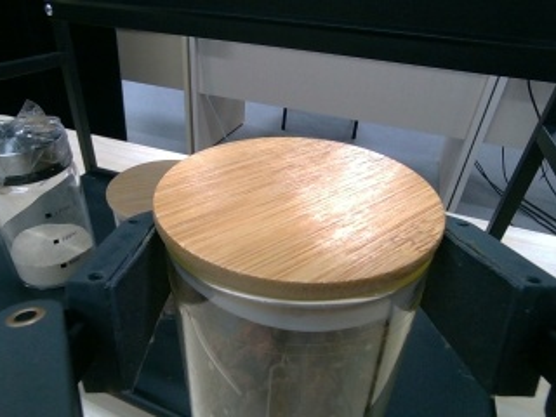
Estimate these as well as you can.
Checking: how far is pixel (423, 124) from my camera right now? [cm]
Approximately 150.0 cm.
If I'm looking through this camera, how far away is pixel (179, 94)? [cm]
Approximately 262.1 cm.
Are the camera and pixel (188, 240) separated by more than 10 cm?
No.
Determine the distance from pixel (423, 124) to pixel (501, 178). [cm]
Approximately 67.5 cm.
